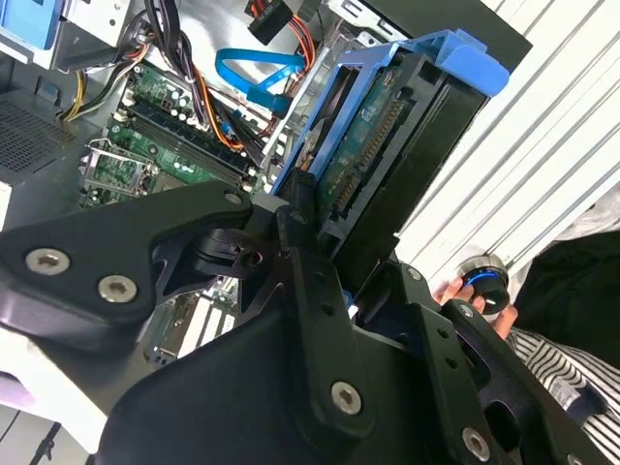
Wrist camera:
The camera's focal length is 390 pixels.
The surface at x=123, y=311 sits 6 cm from the camera.
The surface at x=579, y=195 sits 46 cm from the camera.
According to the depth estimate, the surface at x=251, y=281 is 11 cm from the camera.
